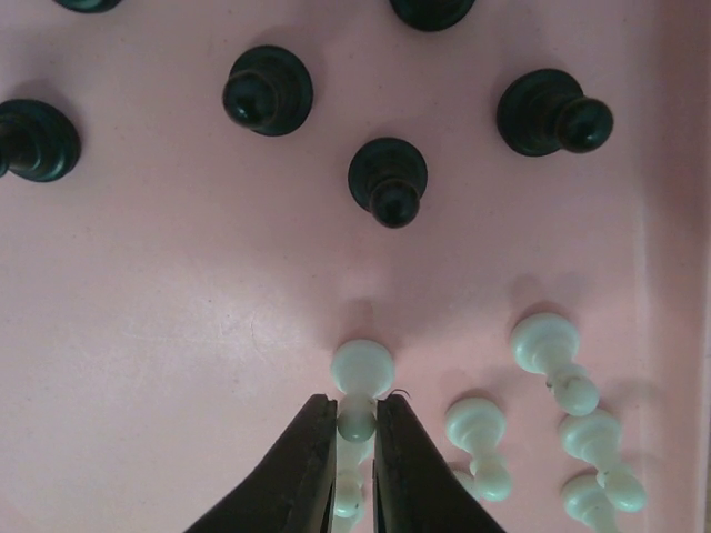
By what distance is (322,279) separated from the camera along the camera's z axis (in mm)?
101

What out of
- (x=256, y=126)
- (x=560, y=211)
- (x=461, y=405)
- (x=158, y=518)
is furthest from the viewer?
(x=158, y=518)

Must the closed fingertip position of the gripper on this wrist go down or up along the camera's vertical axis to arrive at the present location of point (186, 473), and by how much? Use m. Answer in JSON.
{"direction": "down", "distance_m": 0.028}

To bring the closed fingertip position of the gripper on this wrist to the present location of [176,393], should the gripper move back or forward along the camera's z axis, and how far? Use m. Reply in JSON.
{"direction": "forward", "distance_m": 0.020}

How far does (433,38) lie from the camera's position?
7.9 cm

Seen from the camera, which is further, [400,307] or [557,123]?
[400,307]

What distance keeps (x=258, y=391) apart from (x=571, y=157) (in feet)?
0.306

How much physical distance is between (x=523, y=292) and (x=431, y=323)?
0.90 inches

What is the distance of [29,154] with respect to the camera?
0.259 feet

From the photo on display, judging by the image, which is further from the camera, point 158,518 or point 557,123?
point 158,518

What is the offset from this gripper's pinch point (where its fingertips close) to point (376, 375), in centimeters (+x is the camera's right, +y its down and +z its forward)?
(0.4, -0.7, 1.1)

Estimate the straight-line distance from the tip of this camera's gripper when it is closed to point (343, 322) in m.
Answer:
0.023

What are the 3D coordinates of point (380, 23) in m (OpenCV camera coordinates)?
(0.004, -0.044, 0.078)

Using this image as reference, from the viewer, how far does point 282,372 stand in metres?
0.112

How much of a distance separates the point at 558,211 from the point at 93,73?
0.319ft

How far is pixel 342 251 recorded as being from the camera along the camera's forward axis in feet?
0.320

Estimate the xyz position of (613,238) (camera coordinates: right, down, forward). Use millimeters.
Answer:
(57, -6, 96)

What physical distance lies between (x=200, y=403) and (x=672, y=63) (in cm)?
13.0

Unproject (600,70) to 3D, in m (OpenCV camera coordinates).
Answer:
(0.046, -0.037, 0.081)

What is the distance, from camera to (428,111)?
0.085 meters

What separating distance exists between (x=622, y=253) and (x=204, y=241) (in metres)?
0.094

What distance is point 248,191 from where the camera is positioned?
3.61 inches

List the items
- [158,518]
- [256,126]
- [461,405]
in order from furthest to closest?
[158,518]
[461,405]
[256,126]

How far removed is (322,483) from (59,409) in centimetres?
8.9

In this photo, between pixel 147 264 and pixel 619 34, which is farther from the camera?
pixel 147 264

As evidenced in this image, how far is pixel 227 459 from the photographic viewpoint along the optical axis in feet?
0.414

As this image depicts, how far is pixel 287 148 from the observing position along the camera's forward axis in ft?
0.288
